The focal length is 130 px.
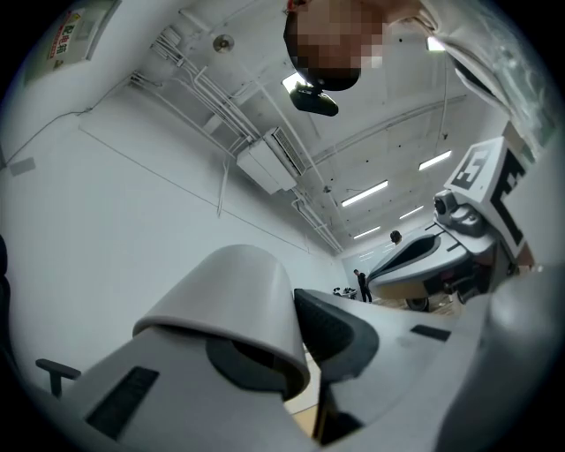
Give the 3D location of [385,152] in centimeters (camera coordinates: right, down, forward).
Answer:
(246.3, -180.4, 253.3)

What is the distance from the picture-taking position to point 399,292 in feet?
0.313

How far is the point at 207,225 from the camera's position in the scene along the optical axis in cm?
120.6

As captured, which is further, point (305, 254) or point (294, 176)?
point (305, 254)

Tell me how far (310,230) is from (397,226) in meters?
3.713

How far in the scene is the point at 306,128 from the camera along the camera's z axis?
6.391 ft

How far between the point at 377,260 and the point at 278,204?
457.8 cm

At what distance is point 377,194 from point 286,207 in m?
3.233

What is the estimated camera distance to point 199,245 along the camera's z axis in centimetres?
105.3

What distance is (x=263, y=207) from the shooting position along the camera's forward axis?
2.331 metres

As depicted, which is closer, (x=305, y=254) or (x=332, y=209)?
(x=305, y=254)

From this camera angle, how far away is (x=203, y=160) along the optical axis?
1457 millimetres

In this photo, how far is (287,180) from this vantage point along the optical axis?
214.9 centimetres

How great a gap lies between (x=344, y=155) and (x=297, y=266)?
8.453 ft

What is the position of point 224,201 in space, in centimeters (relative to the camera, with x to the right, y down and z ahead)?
(-73.3, -30.4, 155.3)

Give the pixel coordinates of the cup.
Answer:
[234, 297]

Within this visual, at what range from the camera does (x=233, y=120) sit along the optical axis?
4.697 ft

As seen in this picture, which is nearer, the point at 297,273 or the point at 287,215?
the point at 297,273
